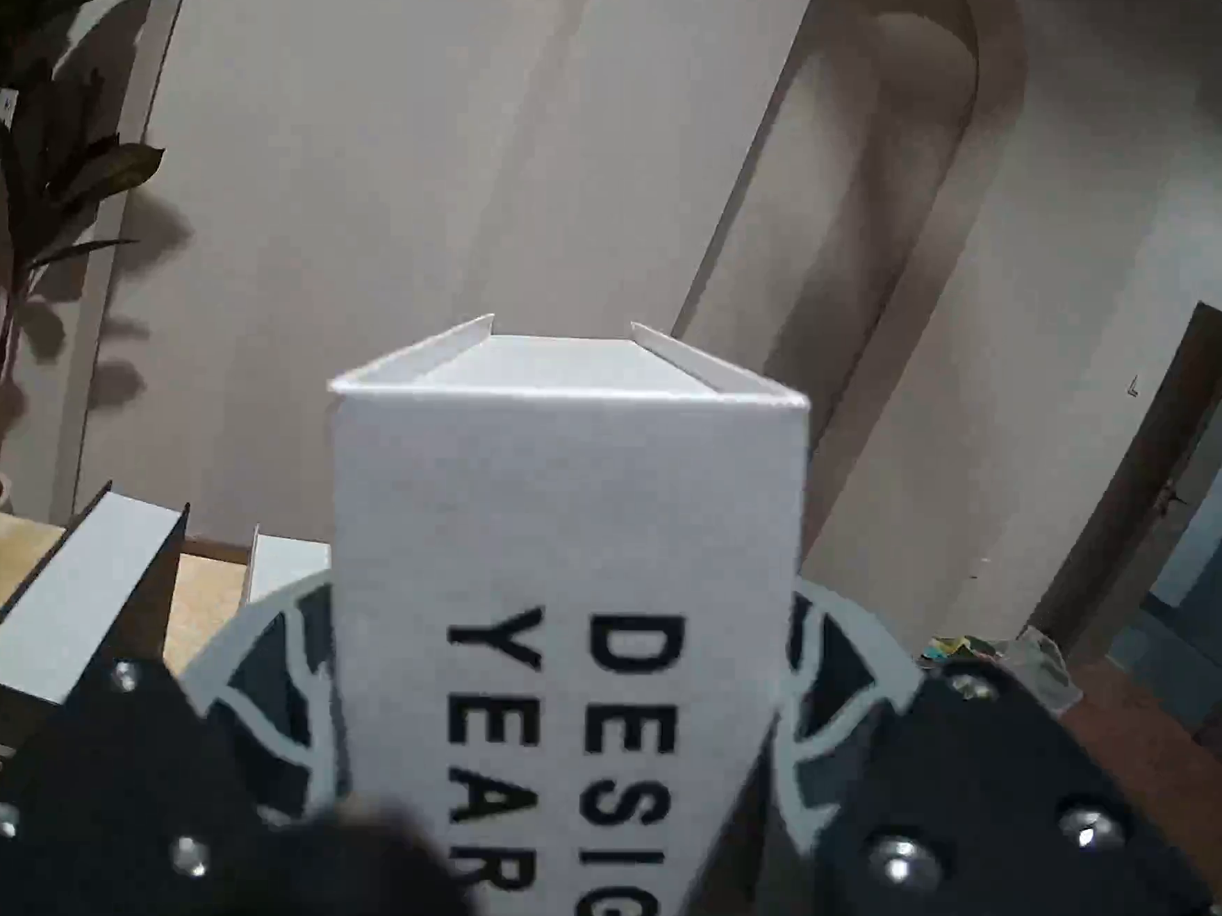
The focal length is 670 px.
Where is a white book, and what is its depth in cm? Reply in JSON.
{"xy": [567, 548], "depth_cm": 7.6}
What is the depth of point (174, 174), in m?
1.432
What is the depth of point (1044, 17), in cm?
167.7
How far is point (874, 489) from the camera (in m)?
2.081
